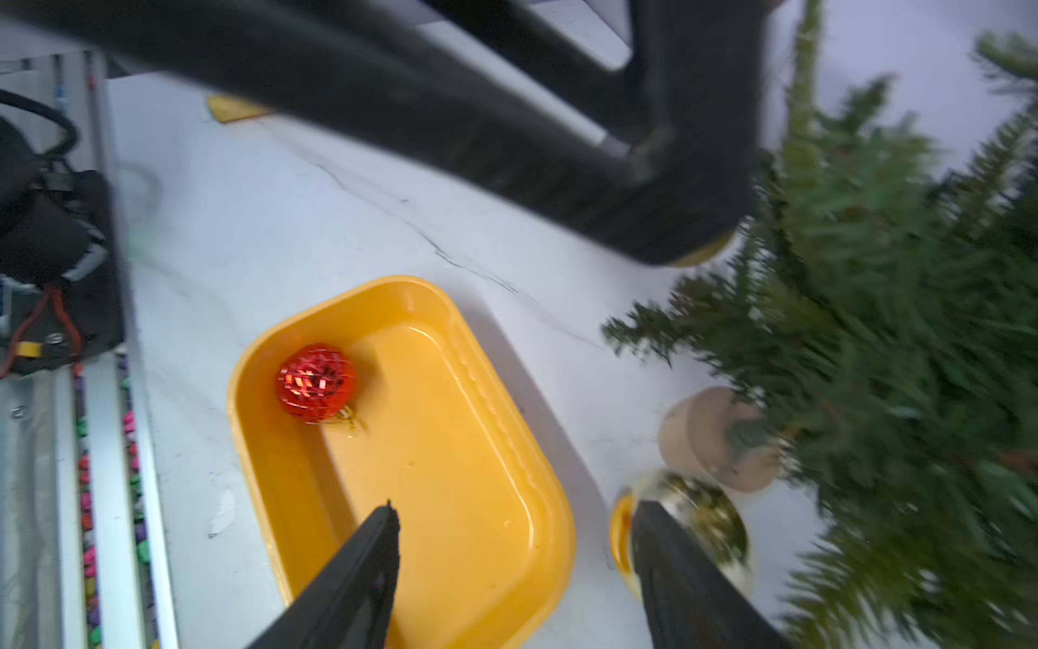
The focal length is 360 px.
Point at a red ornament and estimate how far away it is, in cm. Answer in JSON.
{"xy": [319, 377], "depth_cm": 26.7}
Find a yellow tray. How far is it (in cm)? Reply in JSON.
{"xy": [441, 451], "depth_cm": 30.1}
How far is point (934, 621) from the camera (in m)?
0.101
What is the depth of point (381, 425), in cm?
30.4
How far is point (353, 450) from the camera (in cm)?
29.3
